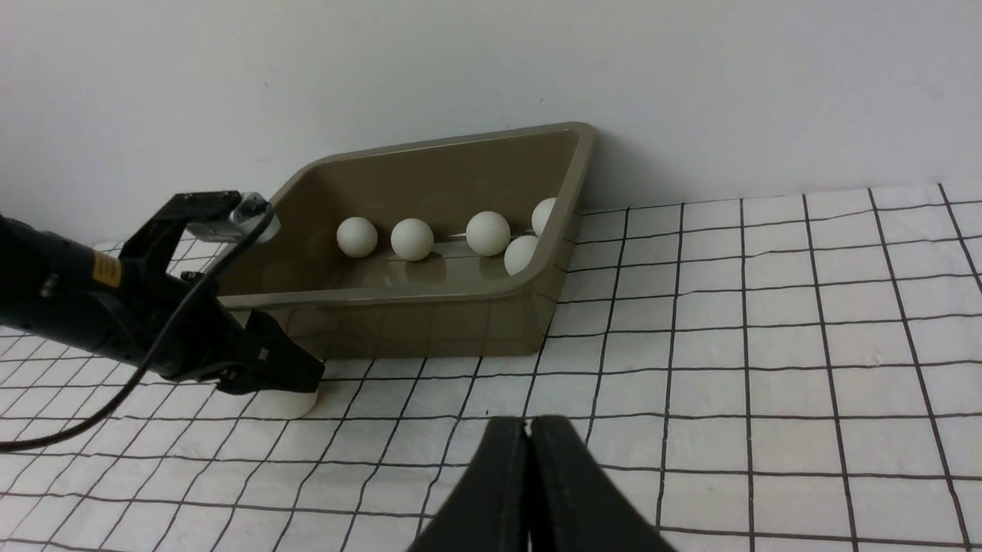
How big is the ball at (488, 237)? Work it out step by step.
Real span ≈ 4.0 cm
Edges: (488, 211), (488, 256)
Span in pixels = 256 - 211 = 45 px
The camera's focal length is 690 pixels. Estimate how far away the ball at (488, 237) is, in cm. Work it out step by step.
Distance from the camera = focal length * real span / span in pixels = 690 * 4.0 / 45 = 61.3 cm
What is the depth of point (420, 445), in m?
0.48
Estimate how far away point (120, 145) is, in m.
0.78
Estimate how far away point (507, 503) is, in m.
0.09
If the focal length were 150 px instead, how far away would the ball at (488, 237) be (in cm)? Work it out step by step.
Distance from the camera = focal length * real span / span in pixels = 150 * 4.0 / 45 = 13.3 cm
